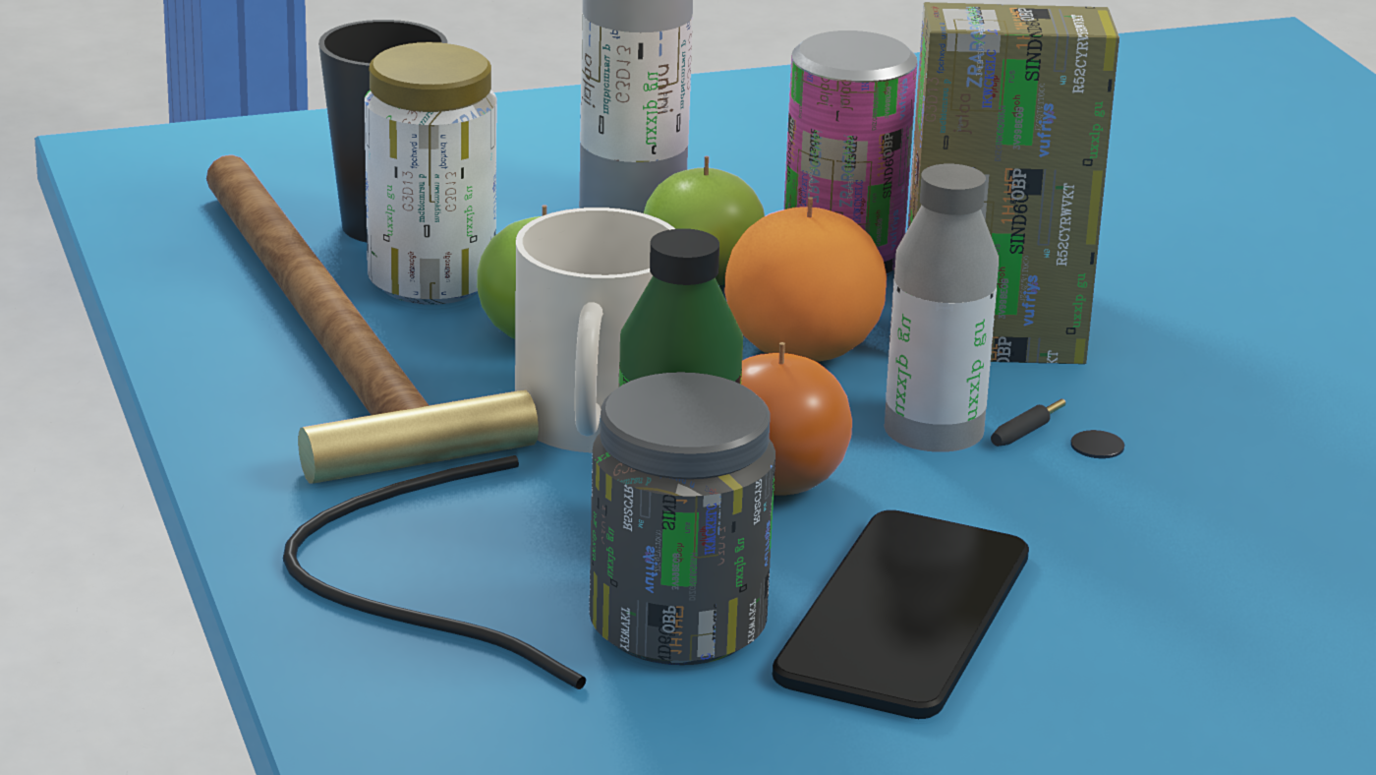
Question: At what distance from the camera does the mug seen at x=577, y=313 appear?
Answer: 1.43 meters

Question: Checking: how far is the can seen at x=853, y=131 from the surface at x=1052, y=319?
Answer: 0.15 meters

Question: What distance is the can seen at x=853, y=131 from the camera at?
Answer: 1.59 meters

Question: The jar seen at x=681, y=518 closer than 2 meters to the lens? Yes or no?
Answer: yes

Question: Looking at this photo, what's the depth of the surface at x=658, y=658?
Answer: 1.29 meters

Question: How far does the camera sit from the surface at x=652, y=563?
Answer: 1.27 meters

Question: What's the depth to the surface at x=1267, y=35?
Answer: 1.99 meters

